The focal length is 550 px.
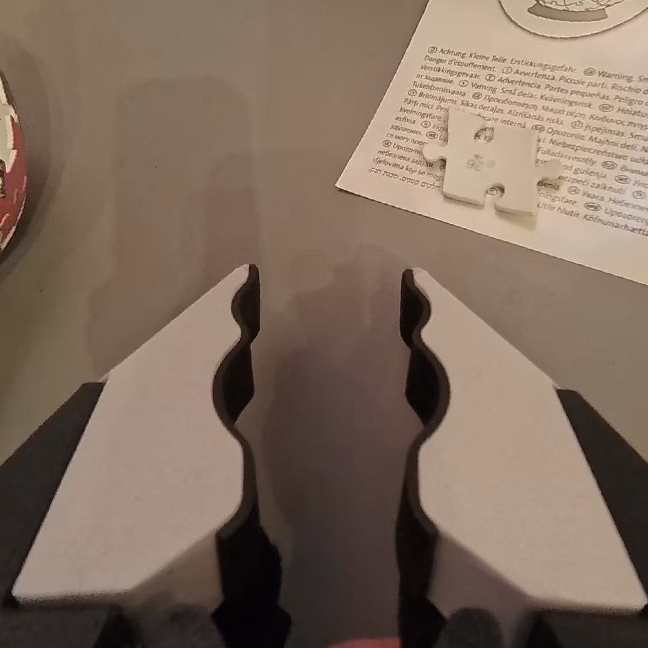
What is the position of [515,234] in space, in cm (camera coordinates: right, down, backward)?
(5.2, -2.4, -15.2)

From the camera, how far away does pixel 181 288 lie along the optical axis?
7.30 inches

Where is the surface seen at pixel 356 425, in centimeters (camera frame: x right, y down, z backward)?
(0.9, 2.8, -15.1)

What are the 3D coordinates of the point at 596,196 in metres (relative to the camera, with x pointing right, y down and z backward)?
(0.073, -0.034, -0.147)

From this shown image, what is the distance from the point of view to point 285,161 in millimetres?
186

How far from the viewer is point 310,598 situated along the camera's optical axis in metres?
0.142

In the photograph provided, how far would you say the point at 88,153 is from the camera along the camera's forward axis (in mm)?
220

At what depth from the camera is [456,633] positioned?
0.192 ft

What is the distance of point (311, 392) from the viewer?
158 mm

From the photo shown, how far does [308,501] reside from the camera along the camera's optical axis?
0.150m

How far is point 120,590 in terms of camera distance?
0.063 m

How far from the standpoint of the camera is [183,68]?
216mm
